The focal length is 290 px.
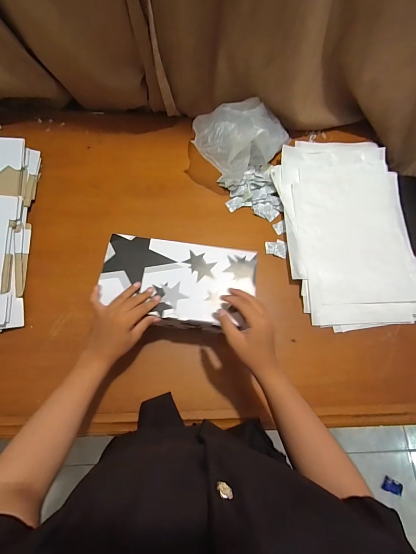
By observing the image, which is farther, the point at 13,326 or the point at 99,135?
the point at 99,135

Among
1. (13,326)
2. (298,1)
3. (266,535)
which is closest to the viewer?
(266,535)

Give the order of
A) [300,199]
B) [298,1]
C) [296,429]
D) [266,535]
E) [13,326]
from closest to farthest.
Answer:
[266,535]
[296,429]
[298,1]
[13,326]
[300,199]

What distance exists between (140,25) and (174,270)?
0.464 metres

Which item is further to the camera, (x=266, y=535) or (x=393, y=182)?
(x=393, y=182)

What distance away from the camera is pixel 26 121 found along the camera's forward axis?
73.5 cm

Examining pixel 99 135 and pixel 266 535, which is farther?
pixel 99 135

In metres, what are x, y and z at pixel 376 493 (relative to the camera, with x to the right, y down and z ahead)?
(0.658, 0.848, 1.162)

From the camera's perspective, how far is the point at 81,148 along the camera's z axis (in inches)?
28.44

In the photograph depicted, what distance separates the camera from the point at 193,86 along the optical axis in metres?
0.672

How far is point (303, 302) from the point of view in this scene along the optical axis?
625 mm

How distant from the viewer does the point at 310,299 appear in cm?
61.7

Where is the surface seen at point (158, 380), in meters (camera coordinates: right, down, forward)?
(-0.098, 0.201, 0.563)

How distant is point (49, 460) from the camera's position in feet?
1.139

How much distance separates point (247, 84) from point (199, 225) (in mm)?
325

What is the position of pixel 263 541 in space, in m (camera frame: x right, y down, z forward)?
(0.040, 0.194, 0.215)

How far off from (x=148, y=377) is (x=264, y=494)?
357 millimetres

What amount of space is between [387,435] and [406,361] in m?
0.863

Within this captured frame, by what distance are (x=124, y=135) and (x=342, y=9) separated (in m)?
0.532

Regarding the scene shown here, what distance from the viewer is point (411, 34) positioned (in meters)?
0.567

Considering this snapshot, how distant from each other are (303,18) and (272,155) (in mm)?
250

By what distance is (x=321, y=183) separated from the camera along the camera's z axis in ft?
2.340

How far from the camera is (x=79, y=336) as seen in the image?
586 millimetres
